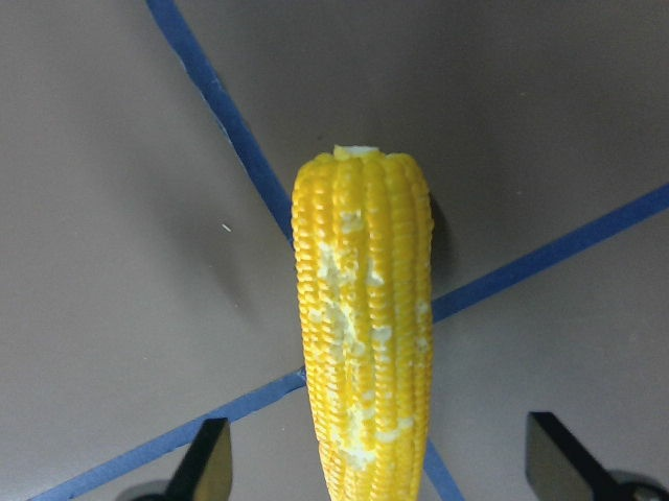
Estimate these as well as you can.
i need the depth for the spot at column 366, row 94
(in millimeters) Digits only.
193
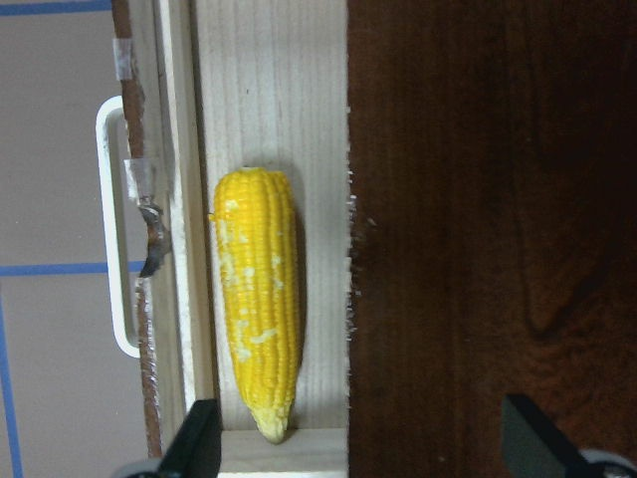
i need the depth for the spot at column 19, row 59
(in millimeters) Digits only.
424
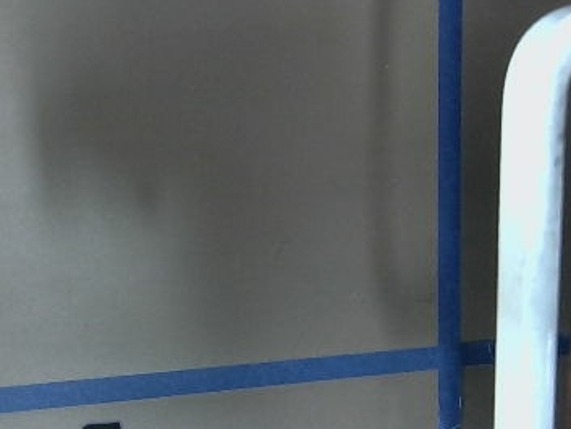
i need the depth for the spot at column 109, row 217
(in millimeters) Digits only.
276
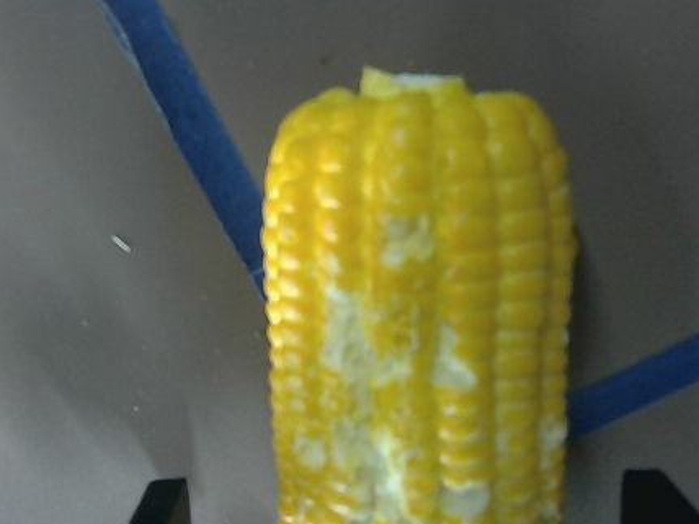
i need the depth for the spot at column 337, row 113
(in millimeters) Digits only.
112
